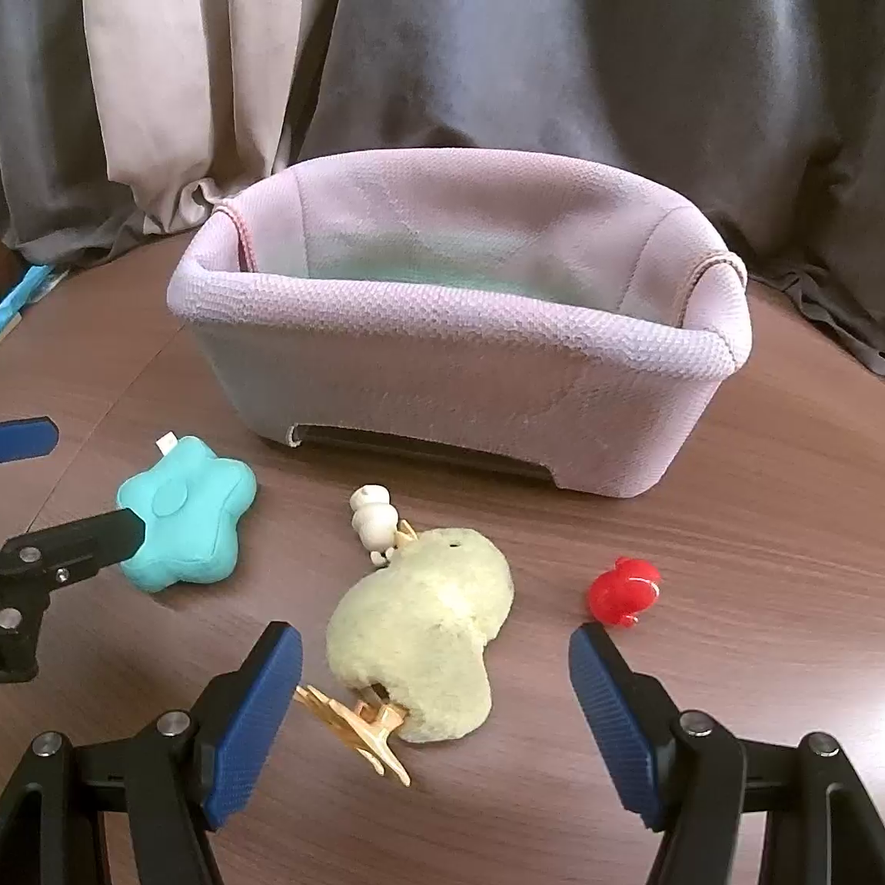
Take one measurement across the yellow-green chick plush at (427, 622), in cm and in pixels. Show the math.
Actual size ≈ 5.0 cm
Edges: (374, 572), (487, 679)
Size in pixels = sqrt((487 - 374)^2 + (679 - 572)^2) = 156 px
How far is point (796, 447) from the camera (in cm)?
23.1
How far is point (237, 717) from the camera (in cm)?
7.5
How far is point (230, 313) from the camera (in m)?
0.148
